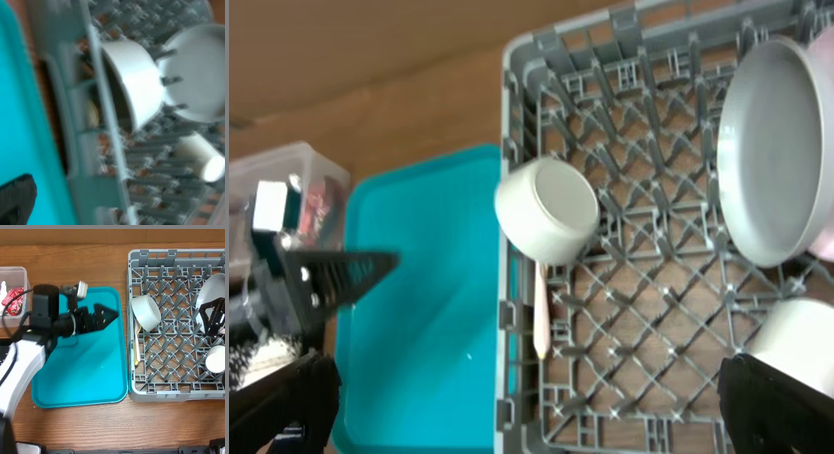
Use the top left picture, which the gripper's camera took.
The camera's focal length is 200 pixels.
[INFO] tip-to-bowl @ 132,82 offset: right 0 inches, up 0 inches, forward 5 inches
